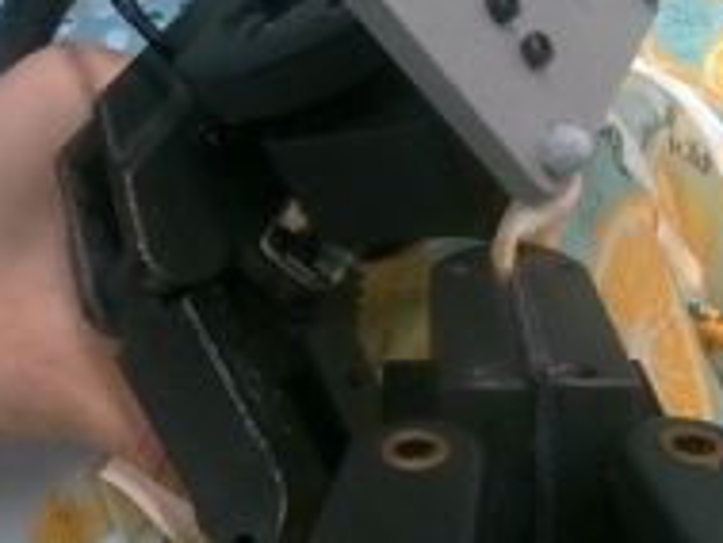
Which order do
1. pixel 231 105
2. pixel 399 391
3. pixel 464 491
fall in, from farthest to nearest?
pixel 231 105 > pixel 399 391 > pixel 464 491

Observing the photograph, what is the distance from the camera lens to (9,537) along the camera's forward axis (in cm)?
22.7

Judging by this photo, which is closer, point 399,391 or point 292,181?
point 399,391

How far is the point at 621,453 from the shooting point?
0.071m

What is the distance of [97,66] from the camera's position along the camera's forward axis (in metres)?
0.156

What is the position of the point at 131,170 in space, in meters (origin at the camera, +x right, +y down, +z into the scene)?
(-0.033, -0.015, 0.124)

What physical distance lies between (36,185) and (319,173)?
0.065 m

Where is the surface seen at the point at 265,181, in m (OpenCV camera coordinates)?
(-0.015, -0.014, 0.134)

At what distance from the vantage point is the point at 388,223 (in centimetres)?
12.2

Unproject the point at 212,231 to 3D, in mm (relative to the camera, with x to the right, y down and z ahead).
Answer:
(-22, -6, 128)

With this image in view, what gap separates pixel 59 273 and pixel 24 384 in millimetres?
22

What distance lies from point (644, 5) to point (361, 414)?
0.077m

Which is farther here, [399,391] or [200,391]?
[200,391]

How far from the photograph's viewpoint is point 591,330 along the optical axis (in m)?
0.087

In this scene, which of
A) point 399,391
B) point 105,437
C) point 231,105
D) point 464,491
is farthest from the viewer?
point 105,437

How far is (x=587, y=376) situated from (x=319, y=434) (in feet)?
0.219

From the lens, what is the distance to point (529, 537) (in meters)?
0.081

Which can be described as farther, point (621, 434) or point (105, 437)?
point (105, 437)

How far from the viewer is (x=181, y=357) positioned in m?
0.126

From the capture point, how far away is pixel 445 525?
0.062m

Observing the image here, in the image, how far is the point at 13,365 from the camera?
0.160m

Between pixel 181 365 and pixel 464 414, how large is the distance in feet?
0.195

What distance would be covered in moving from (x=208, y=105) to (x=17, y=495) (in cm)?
16.1
